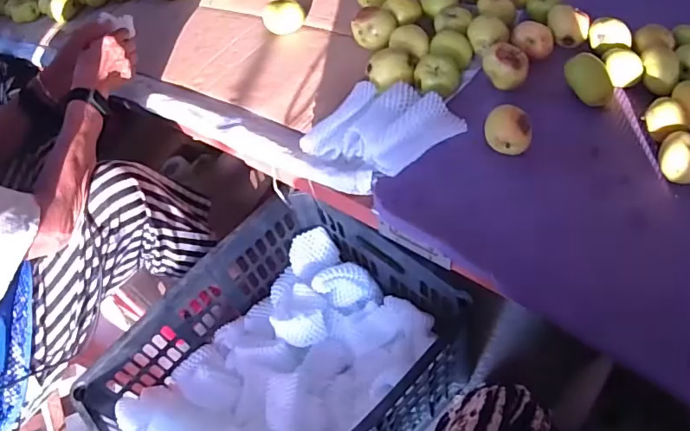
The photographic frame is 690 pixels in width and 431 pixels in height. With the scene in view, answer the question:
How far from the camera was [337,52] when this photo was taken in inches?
30.75

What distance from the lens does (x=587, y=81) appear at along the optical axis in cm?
60.2

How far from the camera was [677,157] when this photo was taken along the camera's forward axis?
20.09 inches

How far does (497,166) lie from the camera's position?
0.592m

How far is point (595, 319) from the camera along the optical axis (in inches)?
18.34

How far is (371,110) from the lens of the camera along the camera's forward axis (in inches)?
24.98

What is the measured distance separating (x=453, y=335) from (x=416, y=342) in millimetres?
69

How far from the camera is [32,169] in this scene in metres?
0.802

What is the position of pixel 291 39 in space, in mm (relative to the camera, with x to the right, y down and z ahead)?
(-82, -287, 829)

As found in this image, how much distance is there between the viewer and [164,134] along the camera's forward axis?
116.3 centimetres

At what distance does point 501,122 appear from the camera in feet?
1.854

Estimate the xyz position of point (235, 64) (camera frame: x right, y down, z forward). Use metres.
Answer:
(-0.172, -0.247, 0.825)

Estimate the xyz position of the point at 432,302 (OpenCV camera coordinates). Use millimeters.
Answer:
(125, 122, 741)
